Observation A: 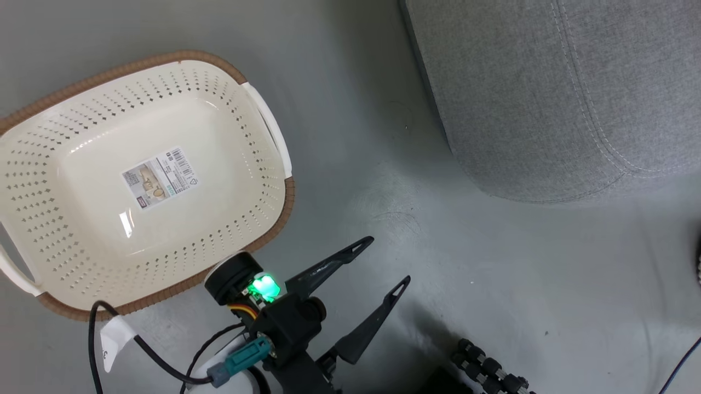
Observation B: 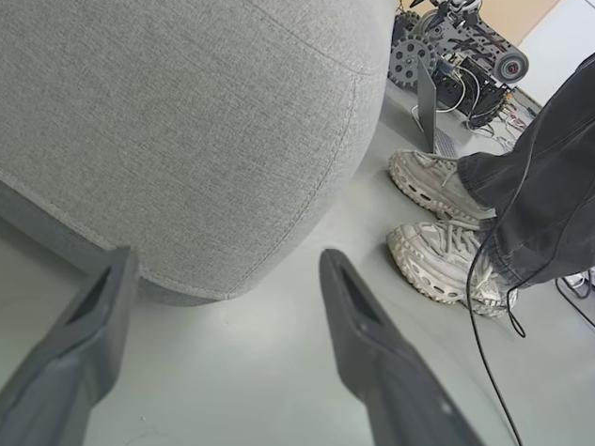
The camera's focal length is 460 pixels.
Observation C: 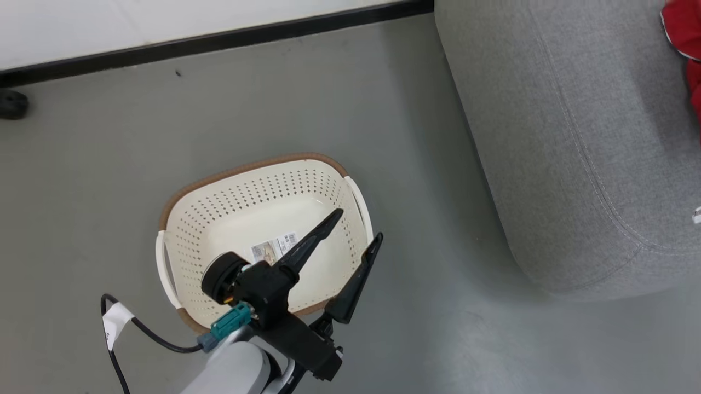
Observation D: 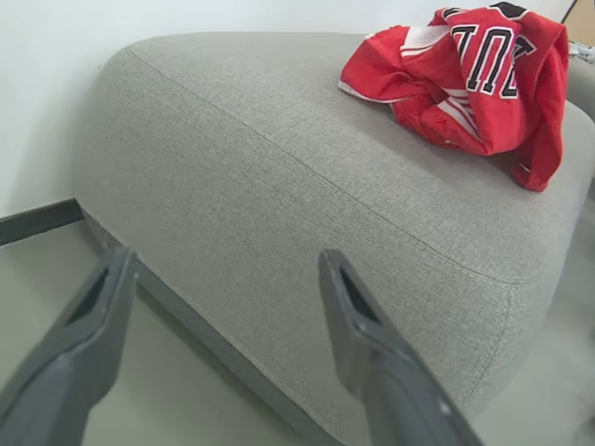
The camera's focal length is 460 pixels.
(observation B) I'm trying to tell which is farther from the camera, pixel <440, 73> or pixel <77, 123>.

pixel <440, 73>

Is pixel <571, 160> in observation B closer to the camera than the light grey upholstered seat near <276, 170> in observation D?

no

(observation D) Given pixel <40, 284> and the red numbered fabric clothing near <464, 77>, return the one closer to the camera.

the red numbered fabric clothing near <464, 77>

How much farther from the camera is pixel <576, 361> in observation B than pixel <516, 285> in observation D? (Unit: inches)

24.9 inches

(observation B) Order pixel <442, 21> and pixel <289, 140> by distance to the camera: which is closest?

pixel <289, 140>

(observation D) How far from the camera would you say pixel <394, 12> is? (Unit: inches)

45.8 inches

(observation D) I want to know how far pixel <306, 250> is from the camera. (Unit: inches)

16.3 inches

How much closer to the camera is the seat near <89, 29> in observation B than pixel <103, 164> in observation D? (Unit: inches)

9.5 inches

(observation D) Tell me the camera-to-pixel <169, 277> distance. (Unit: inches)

19.8 inches

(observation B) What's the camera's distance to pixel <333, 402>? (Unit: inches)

21.5 inches

